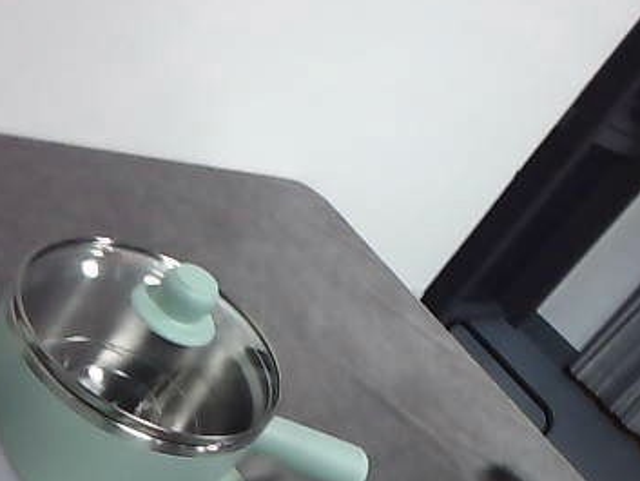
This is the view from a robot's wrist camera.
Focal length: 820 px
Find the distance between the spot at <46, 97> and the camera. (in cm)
84.4

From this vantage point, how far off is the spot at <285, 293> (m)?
0.912

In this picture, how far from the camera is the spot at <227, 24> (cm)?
92.5

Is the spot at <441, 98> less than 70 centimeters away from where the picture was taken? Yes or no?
no

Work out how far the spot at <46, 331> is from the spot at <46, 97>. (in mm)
483

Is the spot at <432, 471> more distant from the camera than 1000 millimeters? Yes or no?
no

